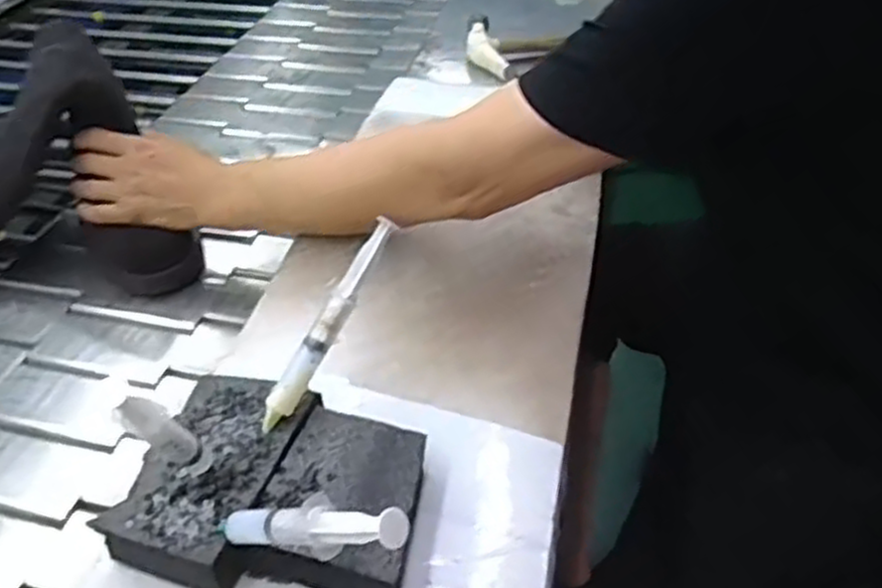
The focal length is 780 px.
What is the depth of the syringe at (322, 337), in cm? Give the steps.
Endpoints: (393, 222), (263, 432)
True span ≈ 15.3 cm
Span in the image = √((393 − 263)² + (432 − 222)²) = 247 px
Distance from the camera = focal length × true span ÷ span in the image = 780 × 15.3 ÷ 247 = 48.3 cm
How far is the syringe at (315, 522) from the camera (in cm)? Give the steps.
Endpoints: (228, 516), (404, 545)
True span ≈ 8.4 cm
Span in the image = √((404 − 228)² + (545 − 516)²) = 178 px
Distance from the camera = focal length × true span ÷ span in the image = 780 × 8.4 ÷ 178 = 36.8 cm
